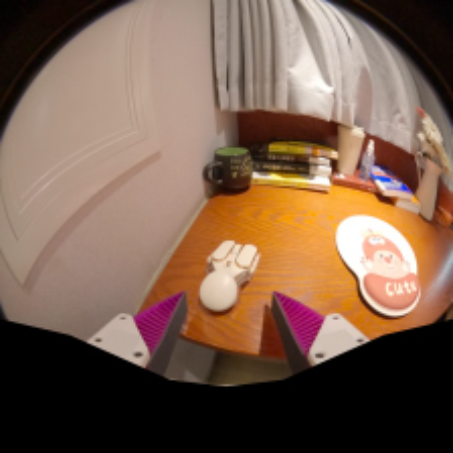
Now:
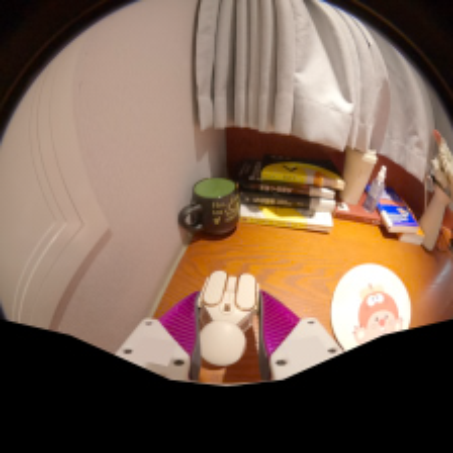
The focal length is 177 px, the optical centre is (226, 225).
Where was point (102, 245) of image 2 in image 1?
[153, 160]
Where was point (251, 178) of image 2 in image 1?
[261, 151]
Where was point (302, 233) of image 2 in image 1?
[305, 192]
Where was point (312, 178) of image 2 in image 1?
[310, 150]
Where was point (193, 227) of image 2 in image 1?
[214, 181]
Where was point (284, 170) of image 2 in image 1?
[287, 144]
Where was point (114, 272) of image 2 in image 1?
[156, 185]
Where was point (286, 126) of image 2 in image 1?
[283, 104]
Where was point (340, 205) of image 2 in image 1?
[337, 174]
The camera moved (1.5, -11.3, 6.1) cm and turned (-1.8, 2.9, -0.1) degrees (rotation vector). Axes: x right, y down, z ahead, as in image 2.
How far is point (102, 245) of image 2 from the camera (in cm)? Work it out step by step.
Same point in image 1: (153, 160)
Lens distortion: too large to triangulate
Depth: about 14.2 cm
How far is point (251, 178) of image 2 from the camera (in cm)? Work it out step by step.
Same point in image 1: (261, 151)
Lens distortion: too large to triangulate
Depth: about 39.5 cm
